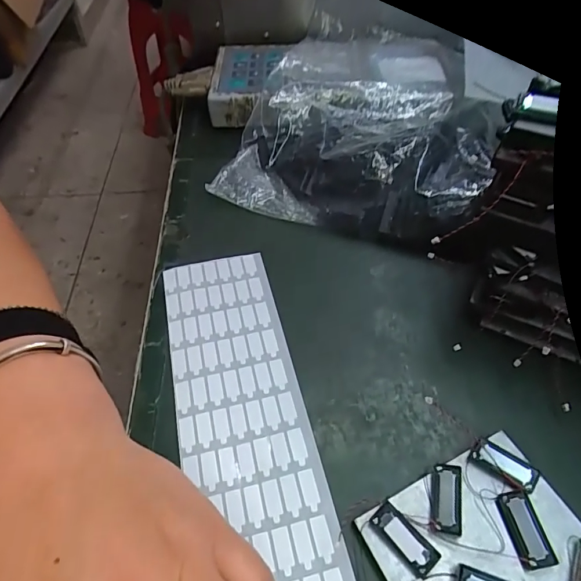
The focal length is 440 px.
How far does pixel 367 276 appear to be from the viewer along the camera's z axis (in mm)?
278

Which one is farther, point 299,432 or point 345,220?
point 345,220

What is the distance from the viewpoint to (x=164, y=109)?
43.0 cm

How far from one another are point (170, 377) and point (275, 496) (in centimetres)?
8.0

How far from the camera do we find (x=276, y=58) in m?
0.374

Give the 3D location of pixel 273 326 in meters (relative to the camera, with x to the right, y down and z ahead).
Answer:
(-0.009, 0.020, 0.248)

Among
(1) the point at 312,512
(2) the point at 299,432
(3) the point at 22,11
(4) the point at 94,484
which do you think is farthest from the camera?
(3) the point at 22,11

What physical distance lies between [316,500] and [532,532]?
3.30 inches

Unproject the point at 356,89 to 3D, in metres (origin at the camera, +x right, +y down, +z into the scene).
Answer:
(0.051, -0.155, 0.342)

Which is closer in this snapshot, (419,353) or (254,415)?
(254,415)

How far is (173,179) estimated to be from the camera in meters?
0.336

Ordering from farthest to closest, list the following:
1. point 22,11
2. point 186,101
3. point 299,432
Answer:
point 22,11 → point 186,101 → point 299,432

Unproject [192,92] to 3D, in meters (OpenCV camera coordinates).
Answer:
(-0.085, -0.172, 0.387)

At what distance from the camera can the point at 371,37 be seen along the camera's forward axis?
15.51 inches

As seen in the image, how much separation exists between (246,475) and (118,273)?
126.5 cm

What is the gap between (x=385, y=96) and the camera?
0.336m

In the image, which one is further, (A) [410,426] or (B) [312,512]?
(A) [410,426]

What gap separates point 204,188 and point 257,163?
0.047 meters

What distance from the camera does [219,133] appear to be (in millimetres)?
366

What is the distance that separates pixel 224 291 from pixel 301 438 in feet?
0.325

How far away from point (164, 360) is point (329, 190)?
0.508 ft

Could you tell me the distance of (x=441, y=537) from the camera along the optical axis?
0.176 m

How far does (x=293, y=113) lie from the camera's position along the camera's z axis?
0.339 metres
